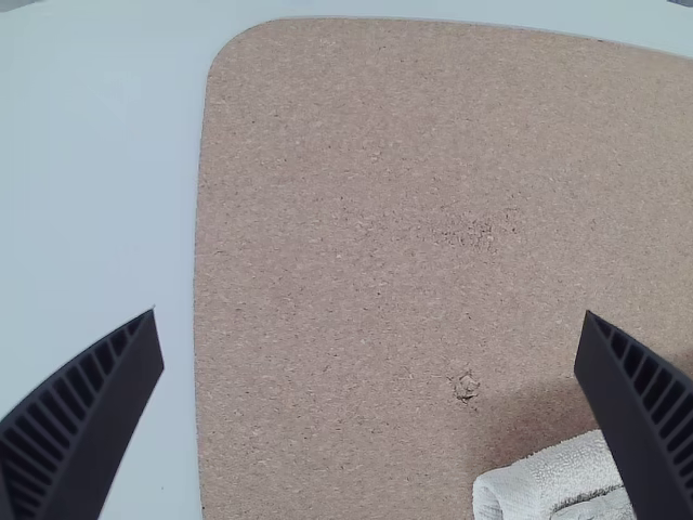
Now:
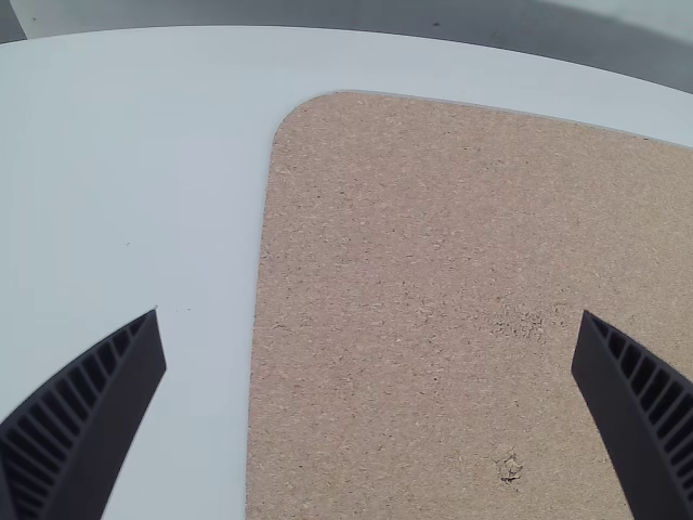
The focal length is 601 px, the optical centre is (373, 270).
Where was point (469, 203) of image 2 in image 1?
[407, 113]
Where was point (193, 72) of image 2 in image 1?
[133, 21]
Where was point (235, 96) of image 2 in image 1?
[172, 38]
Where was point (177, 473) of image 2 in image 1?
hidden
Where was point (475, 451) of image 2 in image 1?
[427, 368]
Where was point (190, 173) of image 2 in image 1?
[131, 115]
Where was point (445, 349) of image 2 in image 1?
[388, 262]
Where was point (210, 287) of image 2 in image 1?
[153, 221]
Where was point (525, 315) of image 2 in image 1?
[472, 223]
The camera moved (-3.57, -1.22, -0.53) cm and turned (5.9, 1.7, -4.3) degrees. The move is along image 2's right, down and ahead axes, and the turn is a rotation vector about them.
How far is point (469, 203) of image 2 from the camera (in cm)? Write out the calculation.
Same point in image 1: (407, 113)
Lens distortion: small
With the camera's turn undone = (407, 113) rotated by (-5.9, -1.7, 4.3) degrees = (398, 180)
Shift in x = 398 − 469 = -71 px
Pixels from centre = 398 − 373 = 25 px
Depth = (focal length × move right − pixels from centre × move ahead) / shift = (601 × (-3.57) − 25 × (-0.53)) / (-71) = (-2145.57 − (-13.25)) / (-71) = -2132.32 / (-71) = 30.0 cm
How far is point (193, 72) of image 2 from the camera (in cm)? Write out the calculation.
Same point in image 1: (133, 21)
Lens distortion: too large to triangulate
Estimated depth ≈ 29.8 cm
